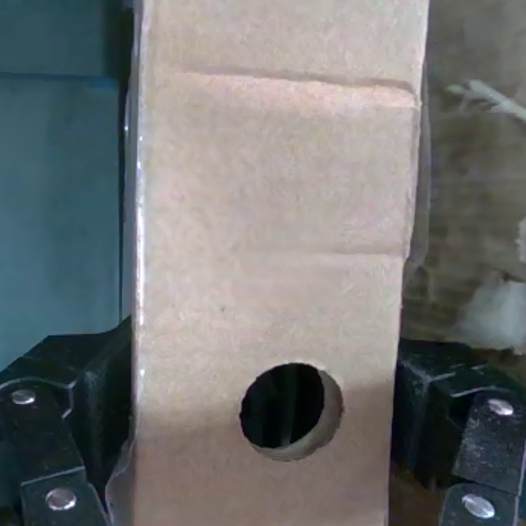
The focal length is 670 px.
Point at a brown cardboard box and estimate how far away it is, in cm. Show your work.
Position in the image: (285, 0)
Edge pixels: (137, 253), (401, 268)
Size in the image = sqrt((401 - 137)**2 + (268 - 253)**2) = 264 px
Physical size ~ 5.1 cm
Distance = focal length * physical size / size in the image = 670 * 5.1 / 264 = 12.9 cm
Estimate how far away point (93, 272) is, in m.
0.33
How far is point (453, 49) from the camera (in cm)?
15.4
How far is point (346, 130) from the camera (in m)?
0.12
